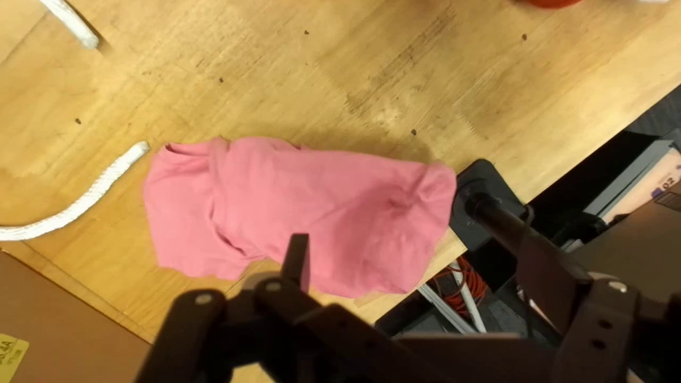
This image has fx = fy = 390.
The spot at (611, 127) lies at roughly 0.42 m from the camera.
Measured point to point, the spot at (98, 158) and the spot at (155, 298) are 0.16 m apart.
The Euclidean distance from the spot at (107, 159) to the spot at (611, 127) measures 0.52 m.
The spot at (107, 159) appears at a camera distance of 0.39 m.
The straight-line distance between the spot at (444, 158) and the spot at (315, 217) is 0.15 m.
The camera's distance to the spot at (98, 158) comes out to 0.39 m.
